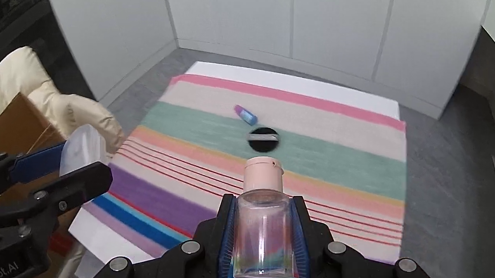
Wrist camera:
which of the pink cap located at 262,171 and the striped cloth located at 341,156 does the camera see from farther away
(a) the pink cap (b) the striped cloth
b

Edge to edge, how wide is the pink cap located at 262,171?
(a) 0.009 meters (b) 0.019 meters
b

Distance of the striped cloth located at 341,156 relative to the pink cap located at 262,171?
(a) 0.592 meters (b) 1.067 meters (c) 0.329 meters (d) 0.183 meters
c

